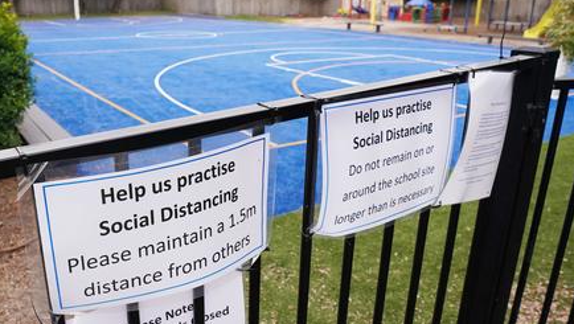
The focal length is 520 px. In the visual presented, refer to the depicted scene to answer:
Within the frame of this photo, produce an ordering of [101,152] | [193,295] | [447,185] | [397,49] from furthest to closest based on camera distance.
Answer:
[397,49], [447,185], [193,295], [101,152]

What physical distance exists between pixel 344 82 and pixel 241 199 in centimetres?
1132

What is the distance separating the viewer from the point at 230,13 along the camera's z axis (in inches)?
1425

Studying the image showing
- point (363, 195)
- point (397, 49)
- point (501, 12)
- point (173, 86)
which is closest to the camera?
point (363, 195)

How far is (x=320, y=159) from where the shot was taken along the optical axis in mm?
1252

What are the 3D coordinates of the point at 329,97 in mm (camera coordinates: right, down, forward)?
(96, -149, 1213)

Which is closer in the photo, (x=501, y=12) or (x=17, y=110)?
(x=17, y=110)

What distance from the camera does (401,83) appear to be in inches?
53.9

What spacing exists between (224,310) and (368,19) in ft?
113

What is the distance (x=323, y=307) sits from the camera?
3469 mm

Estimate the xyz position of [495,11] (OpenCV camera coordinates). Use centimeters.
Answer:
(1191, -872, 3143)

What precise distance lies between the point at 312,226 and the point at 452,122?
55 cm

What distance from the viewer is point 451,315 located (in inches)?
139

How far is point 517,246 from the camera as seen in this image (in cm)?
189

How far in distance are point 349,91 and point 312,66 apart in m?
13.5

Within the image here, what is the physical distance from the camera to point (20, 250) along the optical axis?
388 cm

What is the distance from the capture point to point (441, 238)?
15.0ft

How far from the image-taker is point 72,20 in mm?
29972

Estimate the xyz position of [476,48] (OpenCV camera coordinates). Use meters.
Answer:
(6.80, -4.13, 19.66)

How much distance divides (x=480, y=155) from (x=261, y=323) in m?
2.00

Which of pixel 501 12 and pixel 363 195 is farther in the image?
pixel 501 12

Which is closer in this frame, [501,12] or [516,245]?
[516,245]

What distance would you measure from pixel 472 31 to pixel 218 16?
1652cm
